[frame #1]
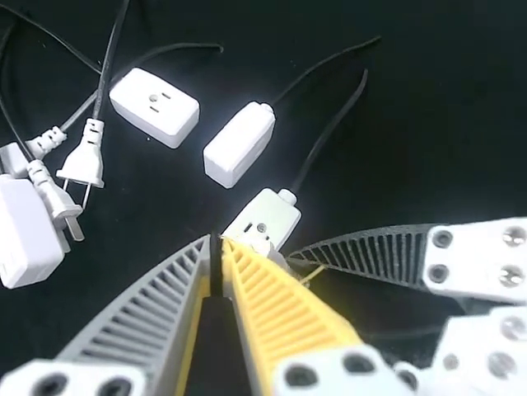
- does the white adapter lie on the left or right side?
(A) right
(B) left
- (B) left
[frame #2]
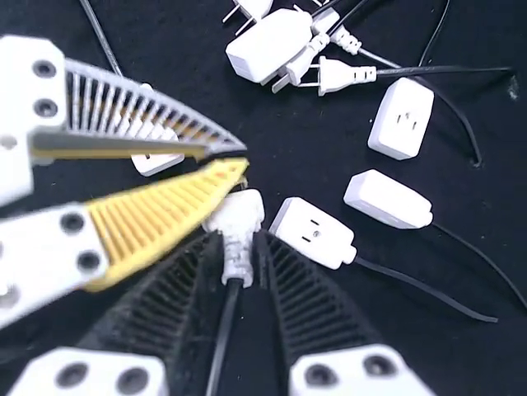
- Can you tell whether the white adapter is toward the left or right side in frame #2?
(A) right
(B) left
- (A) right
